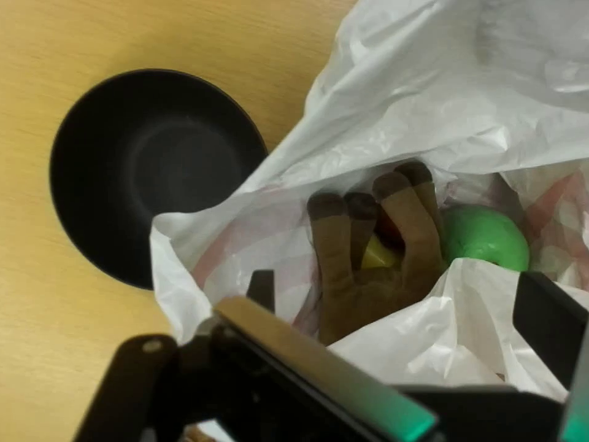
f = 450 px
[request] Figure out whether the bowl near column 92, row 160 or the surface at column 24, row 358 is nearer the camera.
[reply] The nearer one is the bowl near column 92, row 160.
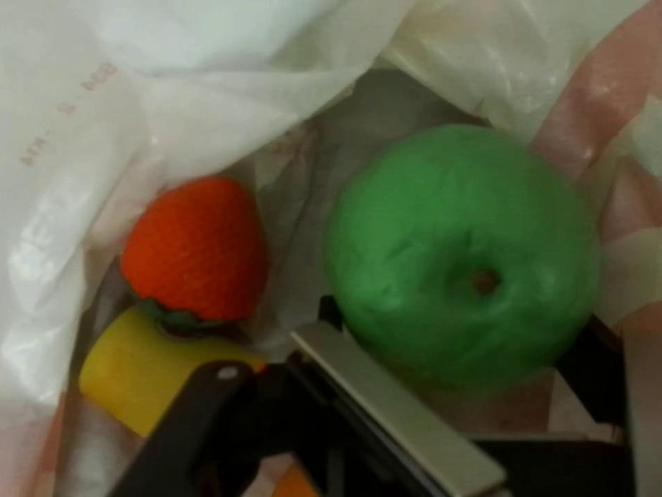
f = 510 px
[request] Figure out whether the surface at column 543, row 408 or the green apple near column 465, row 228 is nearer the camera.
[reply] The nearer one is the green apple near column 465, row 228.
